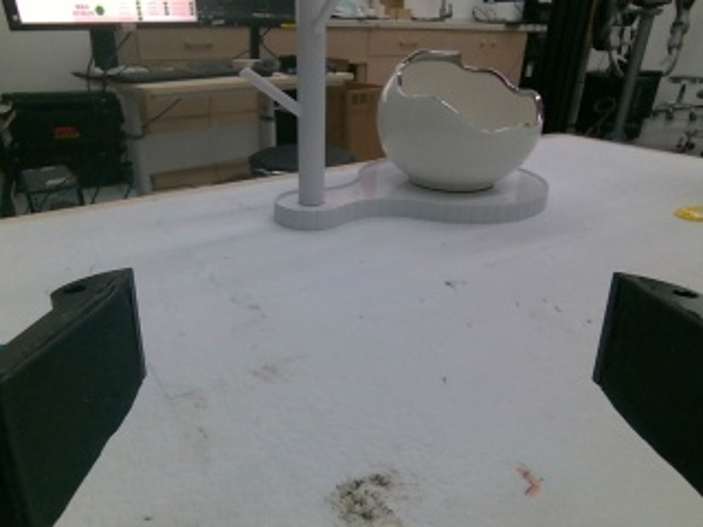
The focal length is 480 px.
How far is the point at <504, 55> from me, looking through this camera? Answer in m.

3.116 meters

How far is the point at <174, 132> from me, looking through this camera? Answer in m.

1.766 meters

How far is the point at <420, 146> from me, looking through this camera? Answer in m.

0.374 meters

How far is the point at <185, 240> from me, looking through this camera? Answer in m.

0.329 meters

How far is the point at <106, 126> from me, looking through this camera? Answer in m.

2.082 meters

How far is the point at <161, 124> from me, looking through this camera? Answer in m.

1.725 meters

